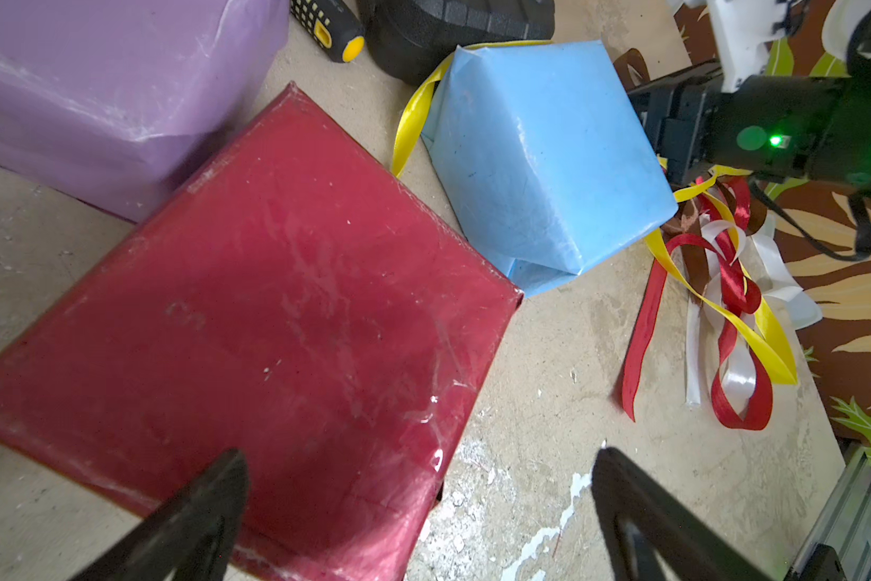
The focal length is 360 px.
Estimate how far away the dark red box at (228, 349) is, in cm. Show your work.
Physical size ≈ 13.0 cm
Endpoints: (116, 247), (421, 526)
Size in the image = sqrt((421 - 116)^2 + (526 - 247)^2) = 413 px
Distance from the camera = focal length * physical size / size in the image = 360 * 13.0 / 413 = 11.3 cm
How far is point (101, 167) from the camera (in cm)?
13.0
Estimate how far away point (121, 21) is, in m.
0.116
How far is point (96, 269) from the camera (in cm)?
10.3
